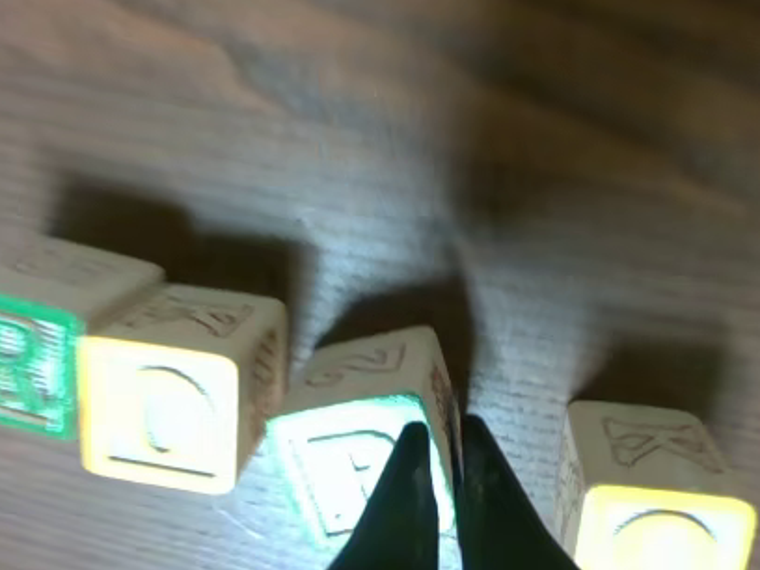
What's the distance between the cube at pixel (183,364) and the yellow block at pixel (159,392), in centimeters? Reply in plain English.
As the crow flies, the cube at pixel (183,364) to the yellow block at pixel (159,392) is 0.8 cm.
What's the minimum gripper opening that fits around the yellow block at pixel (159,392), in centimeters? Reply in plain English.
The real-world width of the yellow block at pixel (159,392) is close to 3.1 cm.
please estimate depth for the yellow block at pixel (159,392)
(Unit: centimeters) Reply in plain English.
From the lens, the yellow block at pixel (159,392) is about 11.1 cm away.
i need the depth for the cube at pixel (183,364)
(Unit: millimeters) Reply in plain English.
The estimated depth of the cube at pixel (183,364) from the camera is 109 mm.
